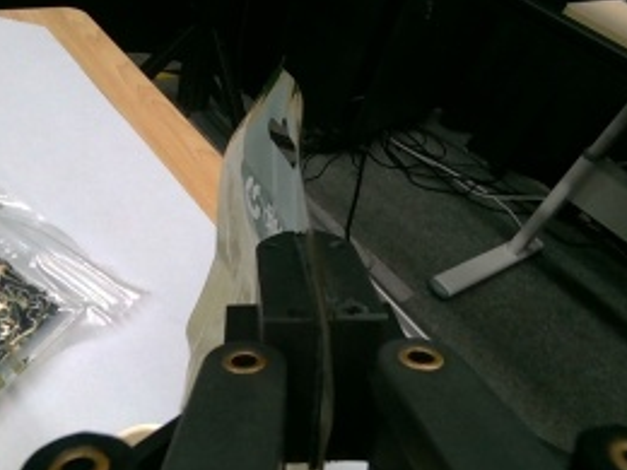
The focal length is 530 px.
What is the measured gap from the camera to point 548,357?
4.690 ft

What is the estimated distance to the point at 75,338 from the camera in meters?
0.31

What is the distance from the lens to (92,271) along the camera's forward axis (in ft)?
1.11

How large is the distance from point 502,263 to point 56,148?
55.97 inches

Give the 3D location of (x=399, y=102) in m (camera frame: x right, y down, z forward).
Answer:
(0.283, -0.449, 1.818)

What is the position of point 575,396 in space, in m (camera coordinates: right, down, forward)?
(0.641, 0.400, 1.364)

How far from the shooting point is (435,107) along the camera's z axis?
7.065 ft

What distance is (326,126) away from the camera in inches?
68.15

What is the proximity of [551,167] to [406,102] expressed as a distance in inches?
23.03

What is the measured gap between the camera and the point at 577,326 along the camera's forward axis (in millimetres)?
1552

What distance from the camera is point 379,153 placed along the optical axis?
191.8cm

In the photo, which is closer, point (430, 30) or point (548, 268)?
point (430, 30)

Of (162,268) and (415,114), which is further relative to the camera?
(415,114)

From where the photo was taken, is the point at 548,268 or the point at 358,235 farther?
the point at 548,268

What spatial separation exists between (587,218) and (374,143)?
760 mm

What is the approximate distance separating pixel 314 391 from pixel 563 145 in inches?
80.93

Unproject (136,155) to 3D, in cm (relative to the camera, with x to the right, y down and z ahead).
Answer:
(-15.7, -7.1, 45.1)

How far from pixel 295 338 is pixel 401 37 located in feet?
5.07

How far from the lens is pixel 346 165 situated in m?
1.80

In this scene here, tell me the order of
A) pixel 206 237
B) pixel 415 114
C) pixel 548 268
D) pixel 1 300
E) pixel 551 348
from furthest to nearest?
1. pixel 415 114
2. pixel 548 268
3. pixel 551 348
4. pixel 206 237
5. pixel 1 300

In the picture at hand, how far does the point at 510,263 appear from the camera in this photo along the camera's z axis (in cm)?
162.3

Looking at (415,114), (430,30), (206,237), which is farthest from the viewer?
(415,114)

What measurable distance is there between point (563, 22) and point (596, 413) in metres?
0.95
